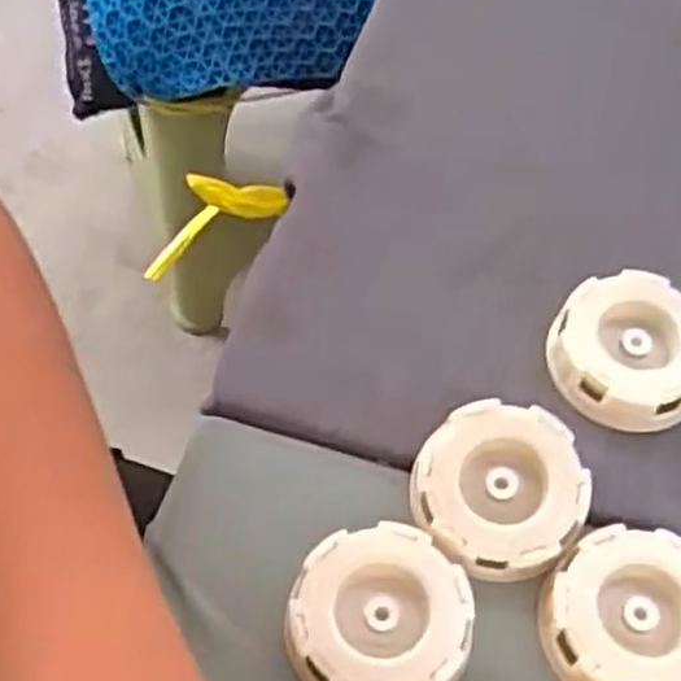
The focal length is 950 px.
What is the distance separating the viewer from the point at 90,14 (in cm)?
81.1

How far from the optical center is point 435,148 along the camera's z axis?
0.45 m

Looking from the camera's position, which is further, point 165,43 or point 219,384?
point 165,43

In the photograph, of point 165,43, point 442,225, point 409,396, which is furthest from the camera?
point 165,43

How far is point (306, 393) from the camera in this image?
0.36m

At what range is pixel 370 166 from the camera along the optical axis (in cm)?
42.7

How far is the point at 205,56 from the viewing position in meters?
0.80

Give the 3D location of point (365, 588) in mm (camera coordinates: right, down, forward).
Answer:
(8, 84, 321)

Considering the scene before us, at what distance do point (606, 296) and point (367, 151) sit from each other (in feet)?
0.43

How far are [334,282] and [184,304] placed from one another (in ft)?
2.64

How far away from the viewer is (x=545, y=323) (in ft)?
1.25

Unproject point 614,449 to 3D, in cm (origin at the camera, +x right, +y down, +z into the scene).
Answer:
(10.5, 4.2, 35.9)

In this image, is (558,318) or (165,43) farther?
(165,43)

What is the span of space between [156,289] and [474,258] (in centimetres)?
82.9

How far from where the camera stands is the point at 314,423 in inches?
14.34

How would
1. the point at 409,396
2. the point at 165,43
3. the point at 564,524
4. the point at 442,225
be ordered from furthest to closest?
the point at 165,43, the point at 442,225, the point at 409,396, the point at 564,524

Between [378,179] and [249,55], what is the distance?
428 mm

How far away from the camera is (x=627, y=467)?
0.36 meters

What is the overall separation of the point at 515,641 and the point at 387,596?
50 mm

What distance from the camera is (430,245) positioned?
41.1cm

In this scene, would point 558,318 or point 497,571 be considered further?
point 558,318

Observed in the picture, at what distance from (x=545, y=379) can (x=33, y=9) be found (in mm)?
1157

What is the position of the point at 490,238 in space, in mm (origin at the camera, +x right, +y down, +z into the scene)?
(66, -45, 415)
